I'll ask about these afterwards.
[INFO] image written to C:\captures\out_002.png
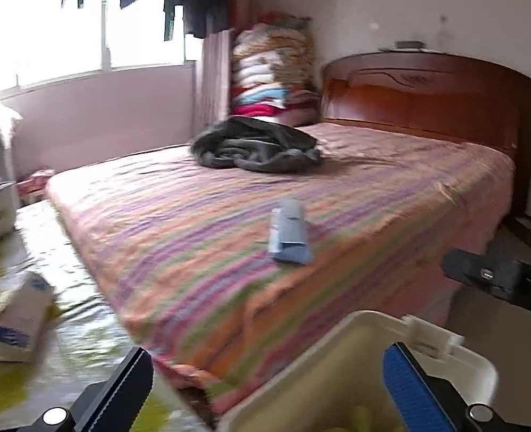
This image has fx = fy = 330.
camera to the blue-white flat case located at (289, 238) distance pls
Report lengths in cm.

42.9

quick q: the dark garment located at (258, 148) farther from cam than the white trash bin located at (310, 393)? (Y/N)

Y

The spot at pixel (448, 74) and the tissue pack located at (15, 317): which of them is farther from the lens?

spot at pixel (448, 74)

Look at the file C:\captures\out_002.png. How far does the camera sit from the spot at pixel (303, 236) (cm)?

43.6

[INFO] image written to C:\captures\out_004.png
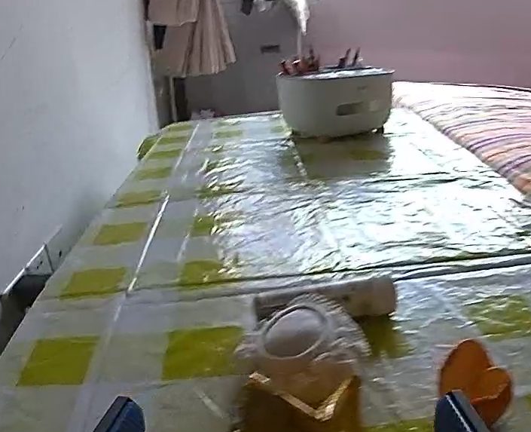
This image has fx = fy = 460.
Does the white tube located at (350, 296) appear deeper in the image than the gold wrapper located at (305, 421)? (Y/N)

Y

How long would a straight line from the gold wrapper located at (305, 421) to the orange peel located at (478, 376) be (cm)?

10.8

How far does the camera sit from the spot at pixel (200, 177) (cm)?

67.2

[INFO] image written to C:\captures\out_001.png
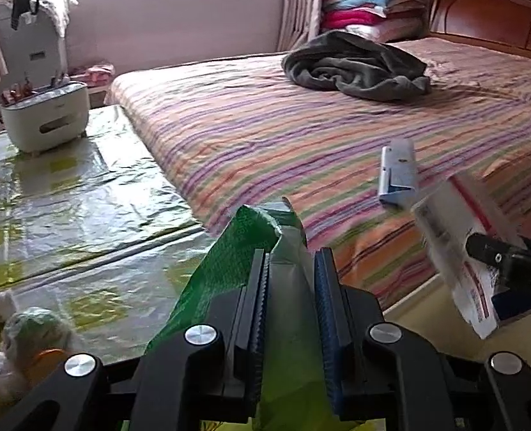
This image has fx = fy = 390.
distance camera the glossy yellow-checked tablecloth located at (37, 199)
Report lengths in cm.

58.0

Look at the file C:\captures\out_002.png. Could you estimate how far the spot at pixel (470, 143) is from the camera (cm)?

169.3

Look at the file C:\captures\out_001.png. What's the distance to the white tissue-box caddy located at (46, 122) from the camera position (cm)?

72.4

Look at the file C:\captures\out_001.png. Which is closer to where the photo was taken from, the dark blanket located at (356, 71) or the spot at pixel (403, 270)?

spot at pixel (403, 270)

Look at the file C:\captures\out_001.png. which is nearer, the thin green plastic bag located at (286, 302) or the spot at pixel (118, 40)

thin green plastic bag located at (286, 302)

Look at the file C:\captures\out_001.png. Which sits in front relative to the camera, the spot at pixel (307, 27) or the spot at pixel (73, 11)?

spot at pixel (73, 11)

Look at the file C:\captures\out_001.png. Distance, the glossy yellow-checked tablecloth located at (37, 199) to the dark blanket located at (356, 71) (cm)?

83.9

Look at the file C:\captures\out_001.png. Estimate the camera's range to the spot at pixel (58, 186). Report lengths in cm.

61.5

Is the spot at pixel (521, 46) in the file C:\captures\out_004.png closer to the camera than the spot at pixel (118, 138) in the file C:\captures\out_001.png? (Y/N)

N

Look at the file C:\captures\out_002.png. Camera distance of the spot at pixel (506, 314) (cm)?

99.0

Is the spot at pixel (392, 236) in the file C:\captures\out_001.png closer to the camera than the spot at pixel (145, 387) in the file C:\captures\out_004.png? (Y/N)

N

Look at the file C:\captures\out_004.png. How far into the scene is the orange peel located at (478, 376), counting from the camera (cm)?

22.4

